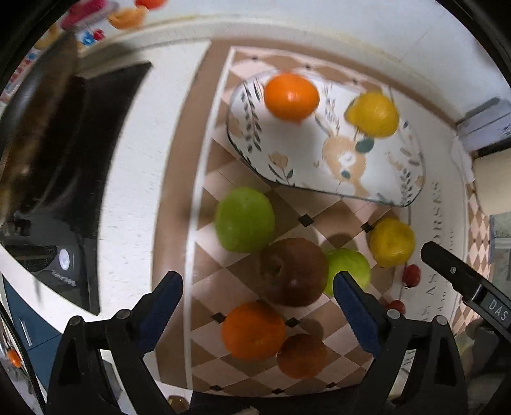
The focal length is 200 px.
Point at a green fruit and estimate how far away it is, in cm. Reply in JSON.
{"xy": [243, 216], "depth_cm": 16.2}
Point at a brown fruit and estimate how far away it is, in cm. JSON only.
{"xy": [293, 264], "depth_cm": 15.1}
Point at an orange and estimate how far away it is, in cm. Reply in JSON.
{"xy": [252, 329], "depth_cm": 15.8}
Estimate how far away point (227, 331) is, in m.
0.16
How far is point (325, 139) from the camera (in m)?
0.22
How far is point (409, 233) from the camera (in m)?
0.17
